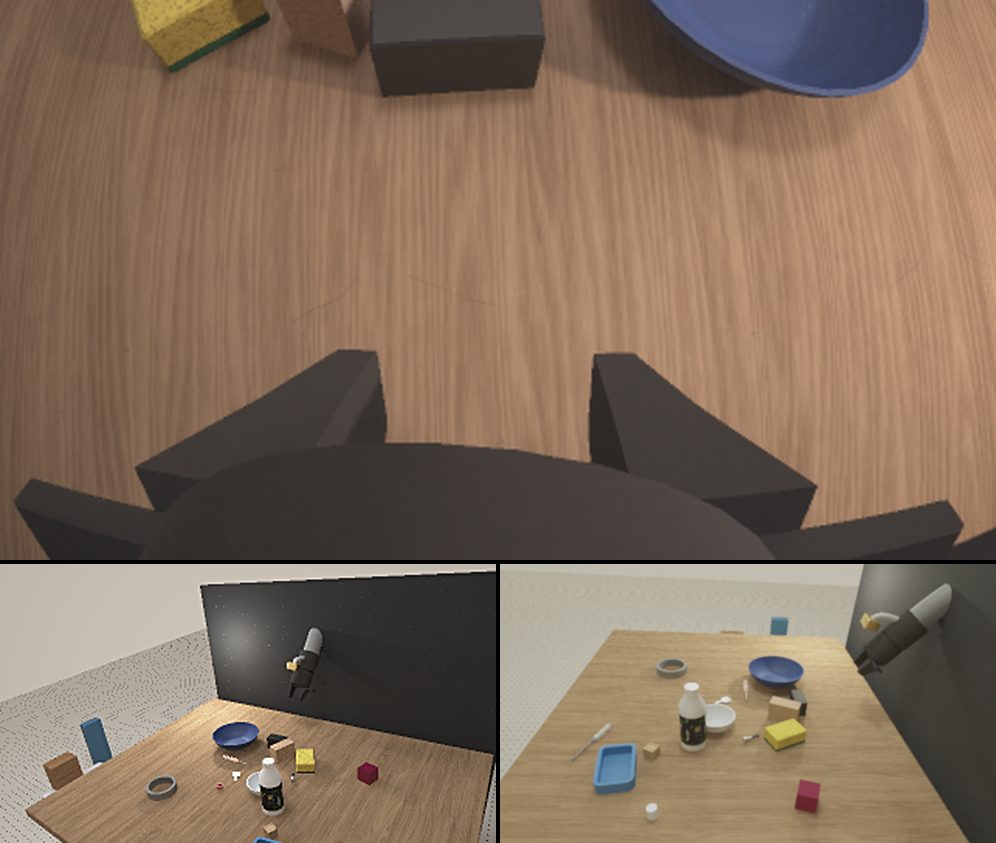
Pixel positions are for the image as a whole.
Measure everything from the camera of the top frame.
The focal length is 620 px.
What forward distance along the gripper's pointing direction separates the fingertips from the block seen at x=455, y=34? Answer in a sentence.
The block seen at x=455, y=34 lies ahead of the gripper tips, along the gripper axis, by 14.3 cm.
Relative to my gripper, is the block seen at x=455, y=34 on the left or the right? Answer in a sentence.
Relative to the end effector, the block seen at x=455, y=34 falls on the left.
